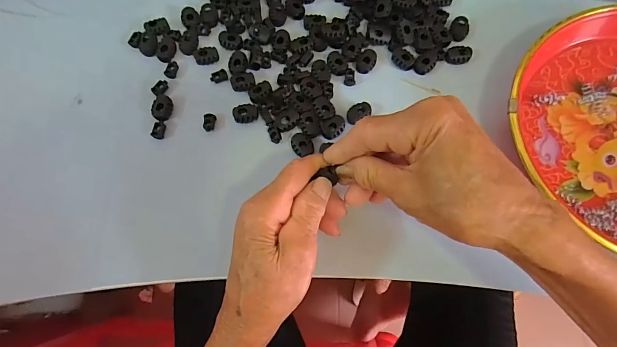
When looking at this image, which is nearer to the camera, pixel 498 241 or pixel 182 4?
pixel 498 241

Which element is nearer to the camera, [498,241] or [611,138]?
[498,241]

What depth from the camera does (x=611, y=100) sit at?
0.305 m

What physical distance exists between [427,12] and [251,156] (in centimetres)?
21.1

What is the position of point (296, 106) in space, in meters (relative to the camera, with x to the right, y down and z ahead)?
(-0.010, -0.058, 0.309)

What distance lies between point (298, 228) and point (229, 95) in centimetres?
15.3

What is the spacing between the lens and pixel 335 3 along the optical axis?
1.152ft

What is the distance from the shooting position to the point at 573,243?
173 millimetres

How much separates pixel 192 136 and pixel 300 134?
0.094 meters

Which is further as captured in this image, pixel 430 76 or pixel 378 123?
pixel 430 76

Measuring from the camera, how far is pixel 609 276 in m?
0.172

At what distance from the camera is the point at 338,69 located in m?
0.325

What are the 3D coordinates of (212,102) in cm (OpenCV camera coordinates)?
(-8.4, -6.3, 31.7)

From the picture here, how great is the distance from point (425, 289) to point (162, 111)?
1.241 feet

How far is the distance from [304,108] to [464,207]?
16.8 cm

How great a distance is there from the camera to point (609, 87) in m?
0.309

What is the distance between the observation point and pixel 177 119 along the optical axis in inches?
12.40

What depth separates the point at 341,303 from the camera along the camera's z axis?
939 millimetres

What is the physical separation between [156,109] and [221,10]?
116 millimetres

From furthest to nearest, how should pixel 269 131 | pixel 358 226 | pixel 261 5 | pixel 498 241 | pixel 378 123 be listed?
pixel 261 5, pixel 269 131, pixel 358 226, pixel 378 123, pixel 498 241

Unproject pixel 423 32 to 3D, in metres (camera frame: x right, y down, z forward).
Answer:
(0.106, -0.129, 0.331)

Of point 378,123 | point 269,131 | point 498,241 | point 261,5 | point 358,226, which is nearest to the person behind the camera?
point 498,241

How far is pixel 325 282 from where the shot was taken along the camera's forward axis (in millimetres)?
966
